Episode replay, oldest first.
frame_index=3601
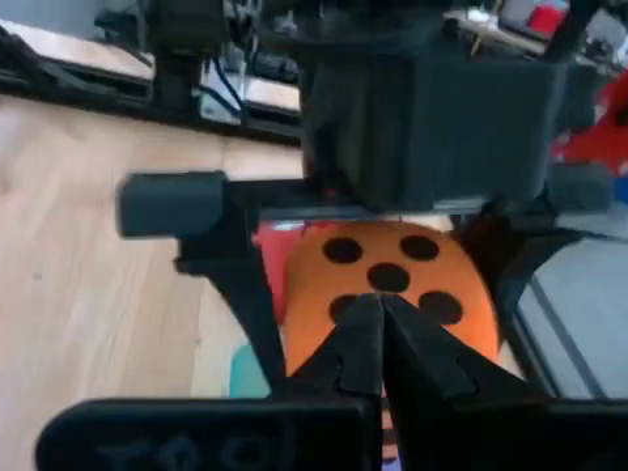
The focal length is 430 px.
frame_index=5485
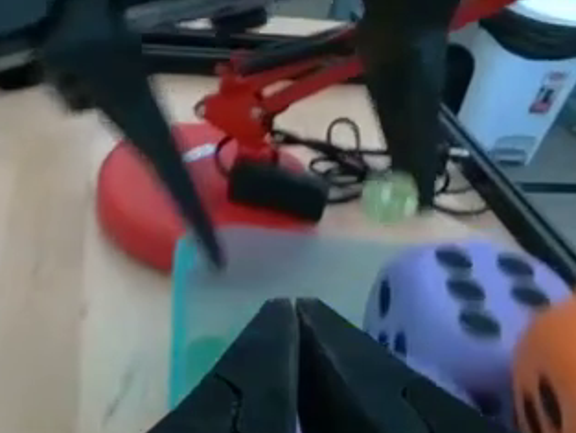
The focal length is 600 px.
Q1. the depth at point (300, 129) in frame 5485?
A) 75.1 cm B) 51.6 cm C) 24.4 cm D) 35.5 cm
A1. B

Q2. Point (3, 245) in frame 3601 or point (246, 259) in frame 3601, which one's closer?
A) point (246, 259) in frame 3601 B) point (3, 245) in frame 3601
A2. A

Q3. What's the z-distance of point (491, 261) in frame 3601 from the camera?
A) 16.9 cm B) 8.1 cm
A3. A

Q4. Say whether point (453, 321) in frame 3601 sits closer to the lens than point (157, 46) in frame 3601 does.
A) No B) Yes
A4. B

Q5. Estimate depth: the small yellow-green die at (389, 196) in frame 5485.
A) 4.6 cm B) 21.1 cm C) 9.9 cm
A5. B

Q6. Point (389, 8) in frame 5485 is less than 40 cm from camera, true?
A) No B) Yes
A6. B

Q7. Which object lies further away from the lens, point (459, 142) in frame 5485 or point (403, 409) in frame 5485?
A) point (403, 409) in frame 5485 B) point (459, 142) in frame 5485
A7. B

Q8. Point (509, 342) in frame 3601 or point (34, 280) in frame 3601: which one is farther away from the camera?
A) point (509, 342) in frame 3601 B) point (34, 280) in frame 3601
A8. A

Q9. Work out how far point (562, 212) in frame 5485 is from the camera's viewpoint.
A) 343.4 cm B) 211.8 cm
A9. B

